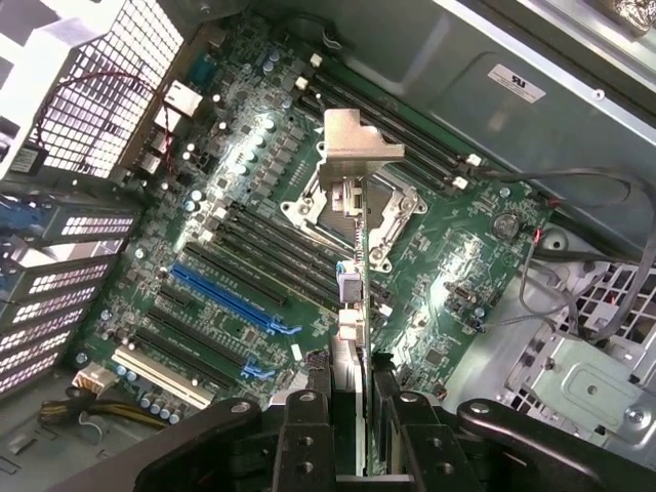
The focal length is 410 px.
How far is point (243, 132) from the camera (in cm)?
31.9
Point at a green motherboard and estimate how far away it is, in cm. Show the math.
Pixel: (219, 291)
Edge pixels: (147, 182), (464, 350)
Apparent span = √((464 - 147)² + (350 - 182)²) = 359 px
Physical span ≈ 29.1 cm
Depth = focal length · physical span / apparent span = 410 · 29.1 / 359 = 33.2 cm
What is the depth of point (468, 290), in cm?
33.2
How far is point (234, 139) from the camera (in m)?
0.319
